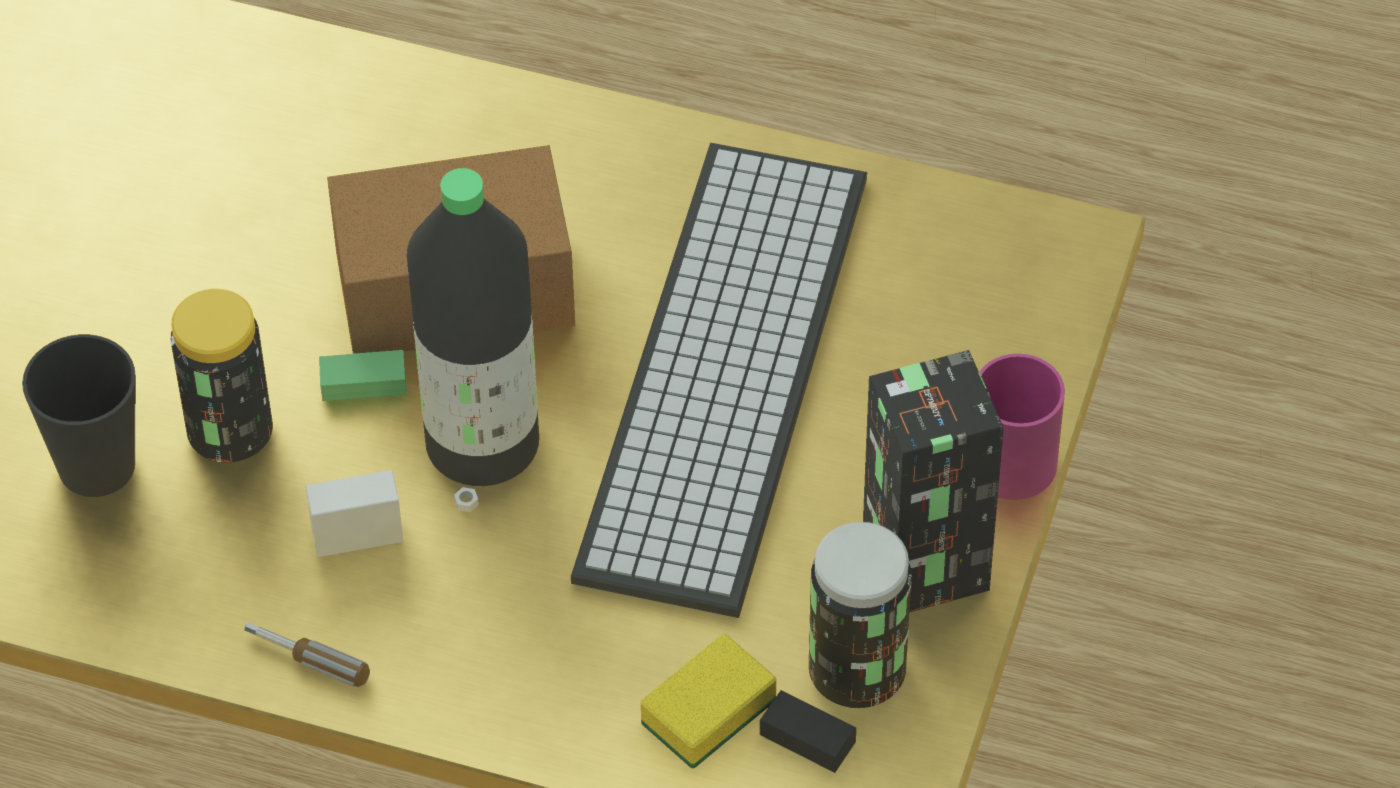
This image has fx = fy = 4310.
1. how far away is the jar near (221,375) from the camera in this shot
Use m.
around 3.21 m
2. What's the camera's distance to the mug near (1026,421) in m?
around 3.31 m
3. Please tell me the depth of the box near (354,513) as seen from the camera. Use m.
around 3.22 m
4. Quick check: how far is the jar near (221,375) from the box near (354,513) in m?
around 0.14 m
